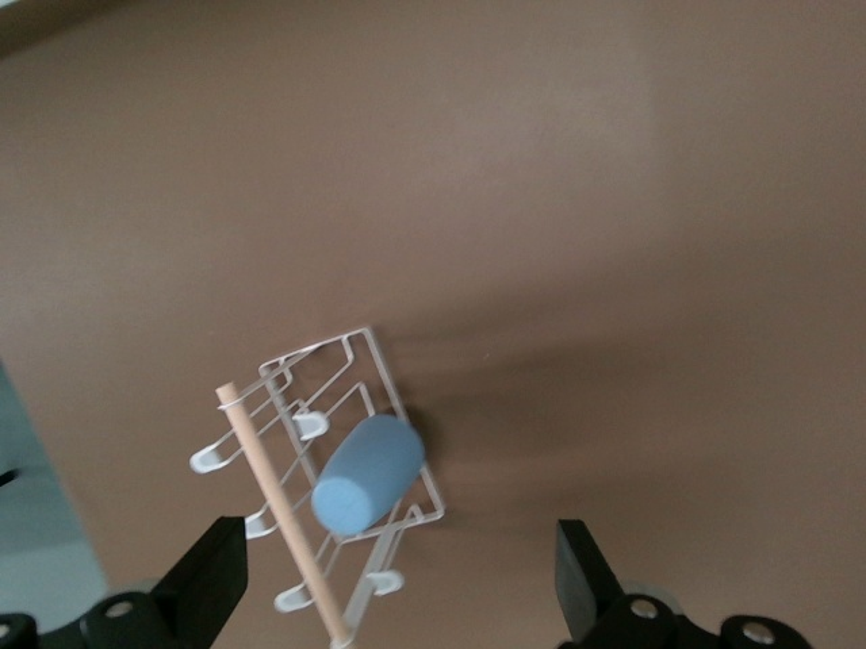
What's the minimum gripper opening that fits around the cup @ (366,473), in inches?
That'd be about 2.7 in.

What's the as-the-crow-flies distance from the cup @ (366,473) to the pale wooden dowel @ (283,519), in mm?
72 mm or so.

